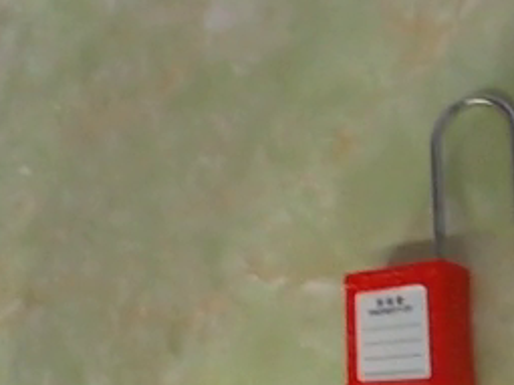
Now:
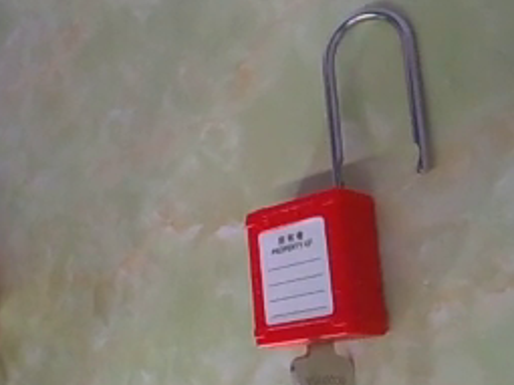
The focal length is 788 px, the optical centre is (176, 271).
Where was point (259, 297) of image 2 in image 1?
[353, 354]
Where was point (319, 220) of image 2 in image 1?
[421, 288]
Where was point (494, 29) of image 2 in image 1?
out of view
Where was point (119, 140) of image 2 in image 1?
[207, 186]
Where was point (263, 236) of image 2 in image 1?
[360, 297]
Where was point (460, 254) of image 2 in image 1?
out of view
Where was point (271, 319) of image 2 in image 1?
[364, 376]
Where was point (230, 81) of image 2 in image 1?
[329, 144]
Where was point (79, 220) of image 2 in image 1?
[158, 258]
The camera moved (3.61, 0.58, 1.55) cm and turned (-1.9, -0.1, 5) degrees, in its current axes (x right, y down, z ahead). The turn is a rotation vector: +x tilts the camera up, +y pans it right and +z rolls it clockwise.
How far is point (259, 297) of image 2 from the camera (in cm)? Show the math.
Match in image 1: (353, 354)
Lens distortion: small
Corrected for the turn = (353, 354) rotated by (1.9, 0.1, -5) degrees = (359, 312)
Disparity in x = 359 − 259 = 100 px
Pixels from centre = 359 − 176 = 183 px
Depth = (focal length × move right − pixels from centre × move ahead) / disparity = (788 × 3.61 − 183 × 1.55) / 100 = (2844.68 − 283.65) / 100 = 2561.03 / 100 = 25.6 cm
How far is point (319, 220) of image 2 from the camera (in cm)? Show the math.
Match in image 1: (421, 288)
Lens distortion: small
Corrected for the turn = (421, 288) rotated by (1.9, 0.1, -5) degrees = (422, 240)
Disparity in x = 422 − 319 = 103 px
Pixels from centre = 422 − 176 = 246 px
Depth = (focal length × move right − pixels from centre × move ahead) / disparity = (788 × 3.61 − 246 × 1.55) / 103 = (2844.68 − 381.3) / 103 = 2463.38 / 103 = 23.9 cm
